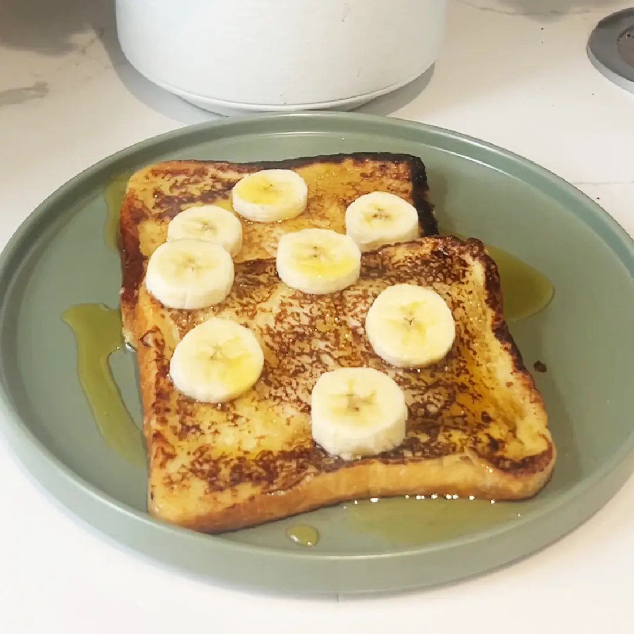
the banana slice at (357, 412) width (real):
1 inch
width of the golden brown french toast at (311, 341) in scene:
4 inches
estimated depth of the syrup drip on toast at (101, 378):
15 inches
